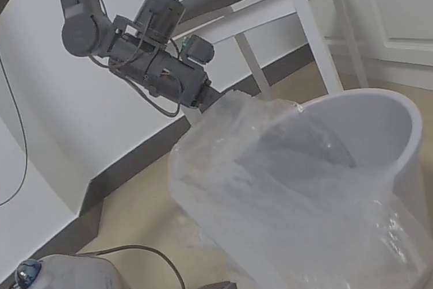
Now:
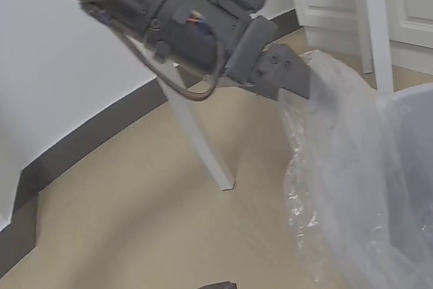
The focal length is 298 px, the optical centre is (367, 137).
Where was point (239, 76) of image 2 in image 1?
[187, 102]
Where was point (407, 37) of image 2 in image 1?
[392, 55]
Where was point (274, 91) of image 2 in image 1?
[207, 109]
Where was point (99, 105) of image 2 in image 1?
[152, 129]
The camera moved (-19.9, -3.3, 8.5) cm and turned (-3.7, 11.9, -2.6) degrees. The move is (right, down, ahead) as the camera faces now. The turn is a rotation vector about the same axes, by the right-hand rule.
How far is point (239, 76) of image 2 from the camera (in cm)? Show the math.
In image 1: (187, 102)
Lens distortion: too large to triangulate
Depth ≈ 19.6 cm
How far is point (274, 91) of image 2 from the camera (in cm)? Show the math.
In image 1: (207, 109)
Lens distortion: too large to triangulate
Depth ≈ 21.0 cm
